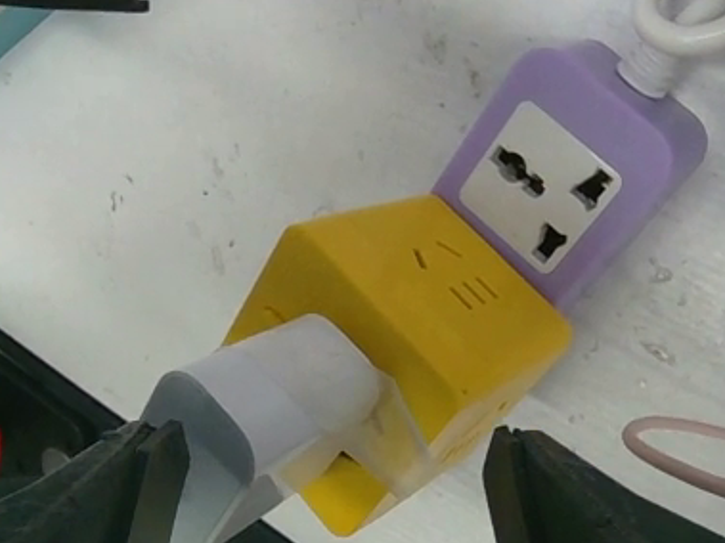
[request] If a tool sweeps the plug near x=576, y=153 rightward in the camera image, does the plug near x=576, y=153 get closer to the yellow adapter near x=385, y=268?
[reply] no
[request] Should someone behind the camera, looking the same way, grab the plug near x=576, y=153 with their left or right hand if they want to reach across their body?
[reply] left
